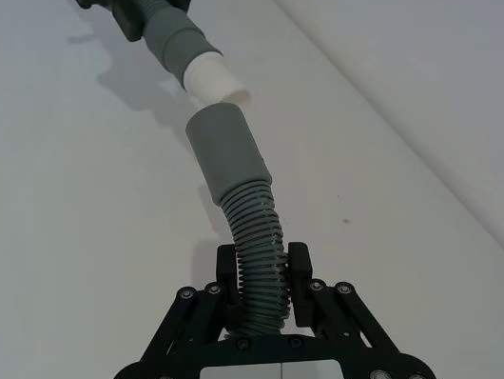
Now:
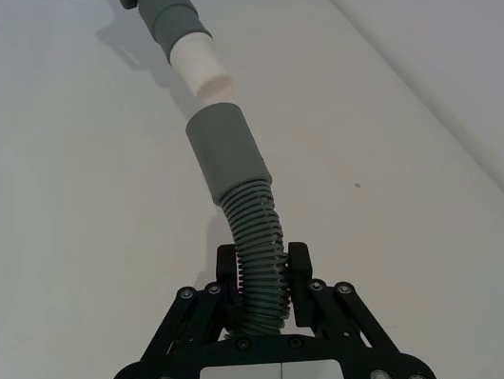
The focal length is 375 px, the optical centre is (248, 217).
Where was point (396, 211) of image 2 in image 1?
[382, 250]
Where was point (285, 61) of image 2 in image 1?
[277, 108]
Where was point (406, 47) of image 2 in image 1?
[386, 94]
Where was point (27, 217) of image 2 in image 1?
[40, 263]
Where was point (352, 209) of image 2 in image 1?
[342, 248]
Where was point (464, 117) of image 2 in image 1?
[441, 159]
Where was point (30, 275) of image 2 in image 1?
[45, 319]
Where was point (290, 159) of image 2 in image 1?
[284, 202]
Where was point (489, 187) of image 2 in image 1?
[466, 224]
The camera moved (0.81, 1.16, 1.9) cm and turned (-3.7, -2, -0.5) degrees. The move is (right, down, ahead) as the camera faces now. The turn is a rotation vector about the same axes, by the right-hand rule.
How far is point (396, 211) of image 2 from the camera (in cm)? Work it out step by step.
Match in image 1: (382, 250)
Lens distortion: small
Without the rotation = (382, 250) rotated by (3.7, 2, 0.5) degrees = (396, 227)
Disparity in y = 227 − 211 = 16 px
Pixels from centre = 227 − 217 = 10 px
Depth = (focal length × move down − pixels from centre × move ahead) ÷ disparity = (375 × 1.16 − 10 × 1.9) ÷ 16 = (435 − 19) ÷ 16 = 416 ÷ 16 = 26.0 cm
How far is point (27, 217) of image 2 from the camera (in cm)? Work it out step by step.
Match in image 1: (40, 263)
Lens distortion: small
Without the rotation = (40, 263) rotated by (3.7, 2, 0.5) degrees = (58, 236)
Disparity in x = 58 − 27 = 31 px
Pixels from centre = 58 − 248 = -190 px
Depth = (focal length × move right − pixels from centre × move ahead) ÷ disparity = (375 × 0.81 − (-190) × 1.9) ÷ 31 = (303.75 − (-361)) ÷ 31 = 664.75 ÷ 31 = 21.4 cm
